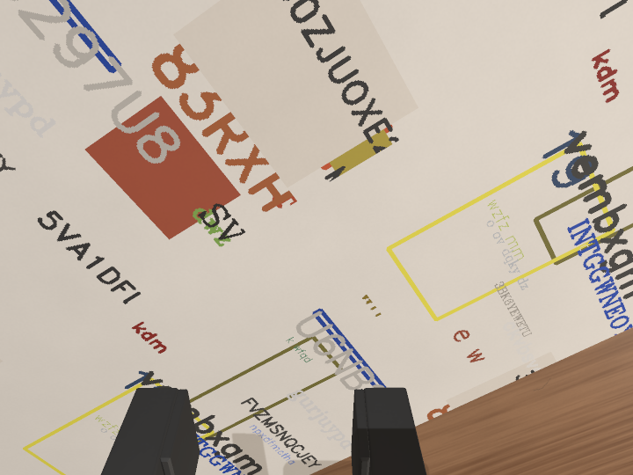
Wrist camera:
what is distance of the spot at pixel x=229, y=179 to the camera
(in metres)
Approximately 0.16 metres.
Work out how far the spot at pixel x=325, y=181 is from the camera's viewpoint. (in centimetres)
Approximately 16 centimetres.
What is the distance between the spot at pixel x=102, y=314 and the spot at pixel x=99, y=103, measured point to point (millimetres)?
Approximately 73 millimetres.
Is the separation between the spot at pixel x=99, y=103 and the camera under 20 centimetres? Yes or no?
Yes.
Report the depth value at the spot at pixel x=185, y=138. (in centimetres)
Approximately 15 centimetres.
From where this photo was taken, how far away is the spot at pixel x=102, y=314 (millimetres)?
Approximately 181 millimetres.
